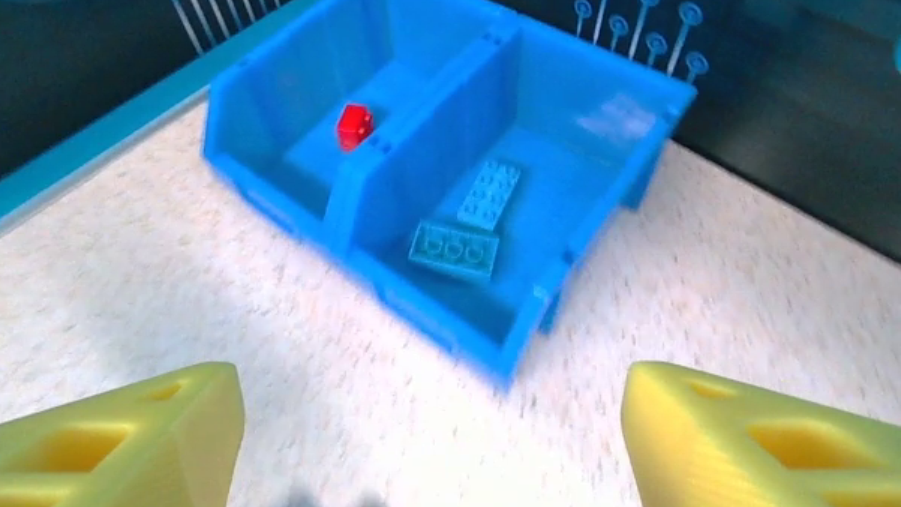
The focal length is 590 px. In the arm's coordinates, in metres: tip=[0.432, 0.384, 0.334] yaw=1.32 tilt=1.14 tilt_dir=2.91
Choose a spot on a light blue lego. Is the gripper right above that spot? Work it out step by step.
Light blue lego: at (449, 249)
Where the gripper would land: below the picture
Error right in the picture ≈ 0.004 m
Error up in the picture ≈ 0.207 m
Picture right, in the arm's axes = (cos(yaw), sin(yaw)) = (cos(1.32), sin(1.32)) = (0.248, 0.969)
Picture up, in the arm's axes = (-sin(yaw), cos(yaw)) = (-0.969, 0.248)
Move = error right × picture right + error up × picture up = 0.004 × (0.248, 0.969) + 0.207 × (-0.969, 0.248) = (-0.200, 0.055) m
Target = tip + move = (0.432, 0.384) + (-0.200, 0.055) = (0.232, 0.439) m
Length of the move = √((-0.200)² + 0.055²) = 0.207 m
Lined up (within 0.02 m)? 0.207 ≥ 0.02, so no
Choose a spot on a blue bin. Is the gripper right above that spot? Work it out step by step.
Blue bin: at (496, 87)
Where the gripper would land: below the picture
Error right in the picture ≈ 0.048 m
Error up in the picture ≈ 0.329 m
Picture right, in the arm's axes = (cos(yaw), sin(yaw)) = (cos(1.32), sin(1.32)) = (0.248, 0.969)
Picture up, in the arm's axes = (-sin(yaw), cos(yaw)) = (-0.969, 0.248)
Move = error right × picture right + error up × picture up = 0.048 × (0.248, 0.969) + 0.329 × (-0.969, 0.248) = (-0.307, 0.128) m
Target = tip + move = (0.432, 0.384) + (-0.307, 0.128) = (0.125, 0.512) m
Length of the move = √((-0.307)² + 0.128²) = 0.333 m
Lined up (within 0.02 m)? 0.333 ≥ 0.02, so no
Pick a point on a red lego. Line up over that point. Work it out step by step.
Red lego: at (356, 125)
Where the gripper would land: below the picture
Error right in the picture ≈ -0.076 m
Error up in the picture ≈ 0.332 m
Picture right, in the arm's axes = (cos(yaw), sin(yaw)) = (cos(1.32), sin(1.32)) = (0.248, 0.969)
Picture up, in the arm's axes = (-sin(yaw), cos(yaw)) = (-0.969, 0.248)
Move = error right × picture right + error up × picture up = -0.076 × (0.248, 0.969) + 0.332 × (-0.969, 0.248) = (-0.341, 0.009) m
Target = tip + move = (0.432, 0.384) + (-0.341, 0.009) = (0.091, 0.393) m
Length of the move = √((-0.341)² + 0.009²) = 0.341 m
Lined up before the move (within 0.02 m)? 0.341 ≥ 0.02, so no
